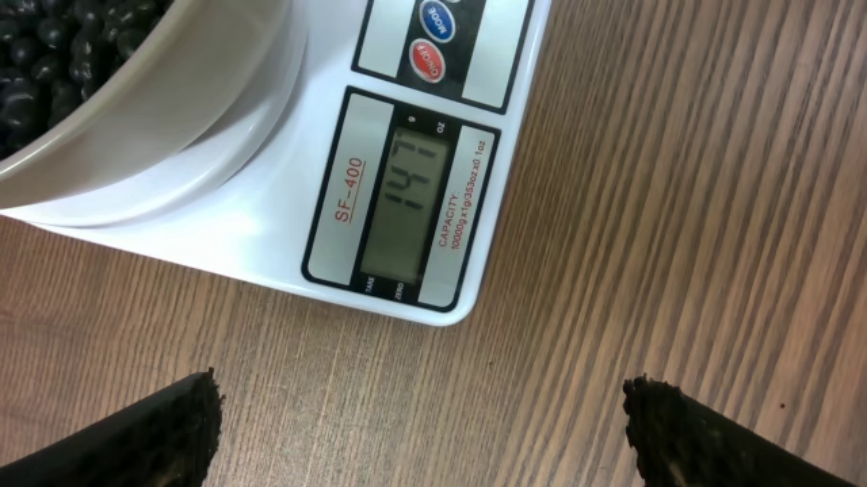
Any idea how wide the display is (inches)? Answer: 0.8 inches.
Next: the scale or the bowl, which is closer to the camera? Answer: The bowl.
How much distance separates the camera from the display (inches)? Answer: 6.0 inches.
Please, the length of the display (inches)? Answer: 2.0 inches.
